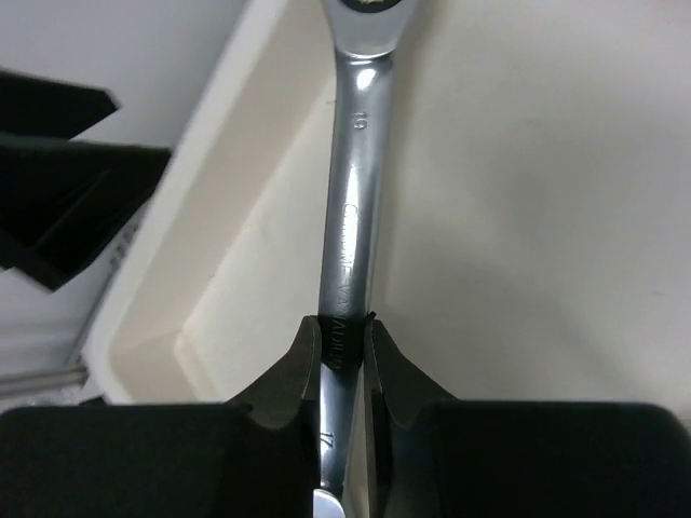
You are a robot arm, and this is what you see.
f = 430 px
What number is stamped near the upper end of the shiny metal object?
19

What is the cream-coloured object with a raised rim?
It is a shallow plastic tray or bin.

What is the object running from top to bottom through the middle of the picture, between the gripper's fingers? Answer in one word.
Wrench

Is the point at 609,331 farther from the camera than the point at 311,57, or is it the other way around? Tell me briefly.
The point at 311,57, it's more distant.

